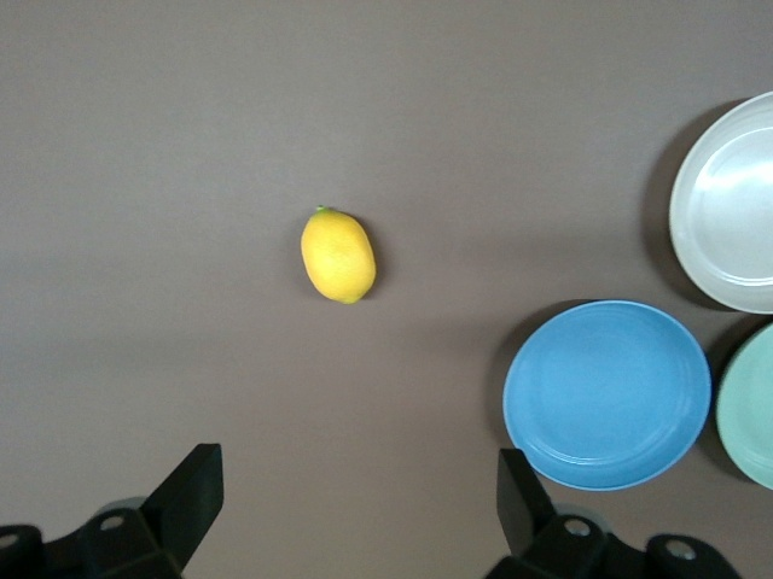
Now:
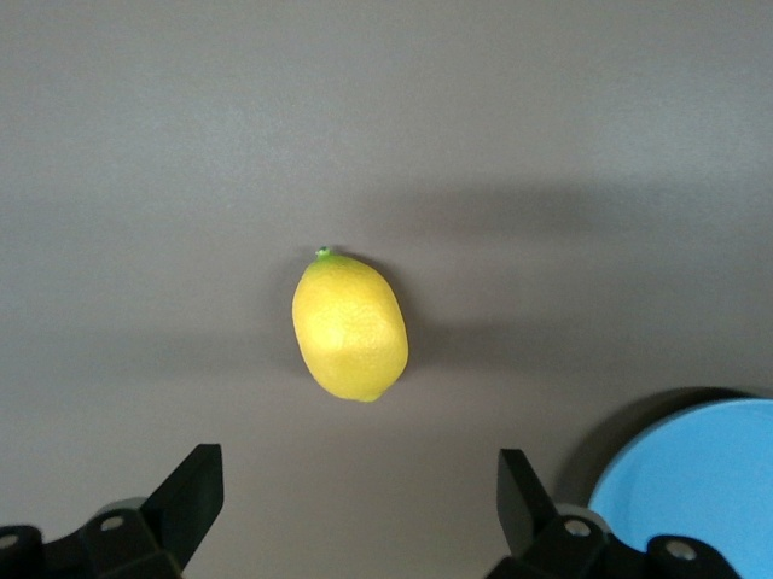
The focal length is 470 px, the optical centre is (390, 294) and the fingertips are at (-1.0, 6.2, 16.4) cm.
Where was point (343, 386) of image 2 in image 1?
[333, 289]
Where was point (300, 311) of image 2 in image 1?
[306, 242]
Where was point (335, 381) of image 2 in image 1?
[327, 286]
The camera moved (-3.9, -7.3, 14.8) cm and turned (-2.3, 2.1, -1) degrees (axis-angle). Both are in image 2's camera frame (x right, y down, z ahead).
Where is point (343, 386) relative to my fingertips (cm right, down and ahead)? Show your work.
Match in image 1: (333, 289)
Lens distortion: small
Without the rotation = (333, 289) rotated by (2.3, -2.1, 1) degrees = (316, 269)
Disparity in y = 269 - 386 = -117 px
Pixels from centre = 269 - 294 = -25 px
Depth = (focal length * move down - pixels from centre * move ahead) / disparity = (470 * (-7.3) - (-25) * 14.8) / (-117) = (-3431 - (-370)) / (-117) = -3061 / (-117) = 26.2 cm
Right of the camera = (x - centre x) * depth / focal length = (343 - 390) * 26.2 / 470 = -2.6 cm
Down from the camera = (y - centre y) * depth / focal length = (386 - 294) * 26.2 / 470 = 5.1 cm
From the fingertips = (right, down, depth) - fingertips = (-2.6, 5.1, 26.2) - (-1.0, 6.2, 16.4) = (-1.6, -1.1, 9.8) cm
Between the fingers? no
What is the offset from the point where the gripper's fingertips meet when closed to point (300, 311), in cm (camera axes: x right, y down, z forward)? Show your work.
Match in image 1: (306, 242)
Lens distortion: small
Without the rotation = (306, 242) rotated by (2.3, -2.1, 1) degrees = (289, 221)
Disparity in y = 221 - 311 = -90 px
Pixels from centre = 221 - 294 = -73 px
Depth = (focal length * move down - pixels from centre * move ahead) / disparity = (470 * (-7.3) - (-73) * 14.8) / (-90) = (-3431 - (-1080.4)) / (-90) = -2350.6 / (-90) = 26.1 cm
Right of the camera = (x - centre x) * depth / focal length = (300 - 390) * 26.1 / 470 = -5.0 cm
Down from the camera = (y - centre y) * depth / focal length = (311 - 294) * 26.1 / 470 = 0.9 cm
From the fingertips = (right, down, depth) - fingertips = (-5.0, 0.9, 26.1) - (-1.0, 6.2, 16.4) = (-4.0, -5.3, 9.7) cm
Between the fingers? no
